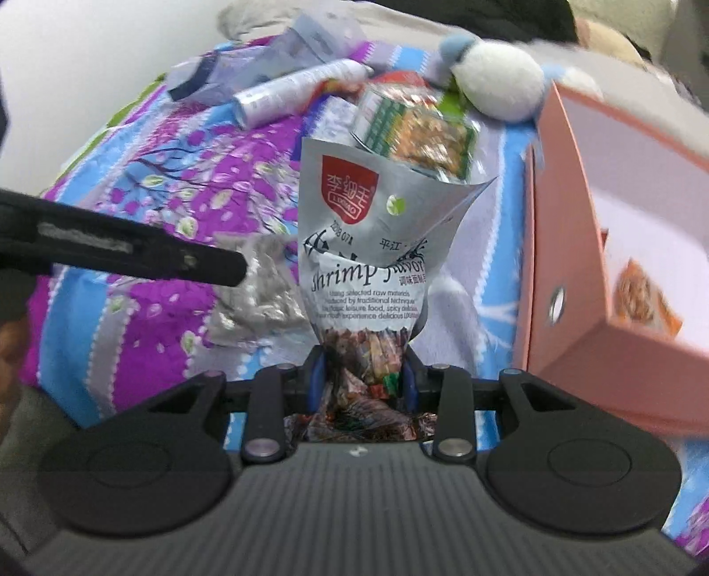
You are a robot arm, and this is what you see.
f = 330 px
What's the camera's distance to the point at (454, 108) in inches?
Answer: 17.3 inches
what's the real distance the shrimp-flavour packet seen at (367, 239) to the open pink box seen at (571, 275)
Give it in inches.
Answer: 4.8 inches
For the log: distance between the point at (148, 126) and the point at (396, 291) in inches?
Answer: 21.2 inches
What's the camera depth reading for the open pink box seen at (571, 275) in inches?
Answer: 6.3 inches
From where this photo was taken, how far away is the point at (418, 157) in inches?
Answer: 13.8 inches
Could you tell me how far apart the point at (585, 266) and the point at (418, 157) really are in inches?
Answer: 9.8 inches
